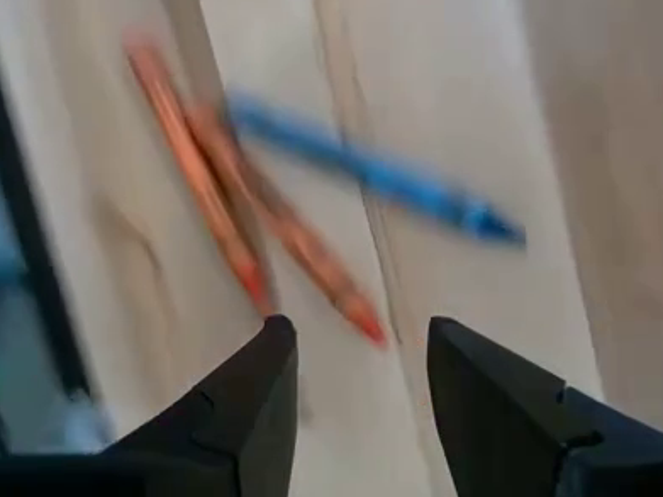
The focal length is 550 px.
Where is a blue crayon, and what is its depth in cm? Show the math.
Location: (287, 133)
Endpoints: (227, 107), (524, 236)
Apparent size = sqrt((524 - 227)^2 + (236 - 107)^2) = 324 px
Actual size: about 9.7 cm
Depth = focal length * actual size / apparent size = 550 * 9.7 / 324 = 16.5 cm
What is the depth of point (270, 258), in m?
0.18
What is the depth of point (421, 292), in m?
0.16
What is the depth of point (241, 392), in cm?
7.1
